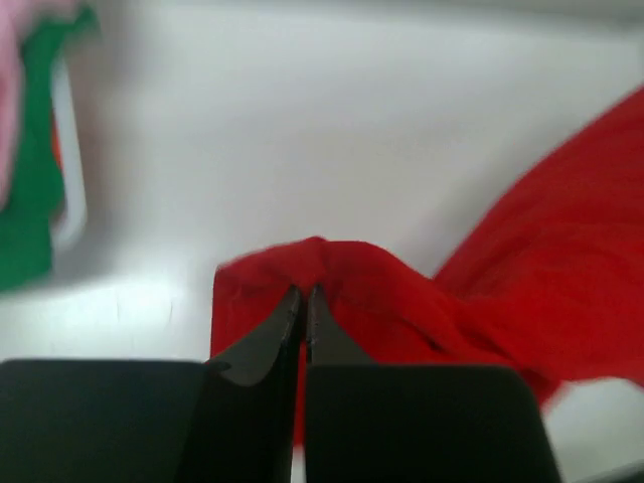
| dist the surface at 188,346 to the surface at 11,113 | 10.3 inches |
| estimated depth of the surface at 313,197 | 18.6 inches |
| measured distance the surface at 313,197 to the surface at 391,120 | 5.9 inches |
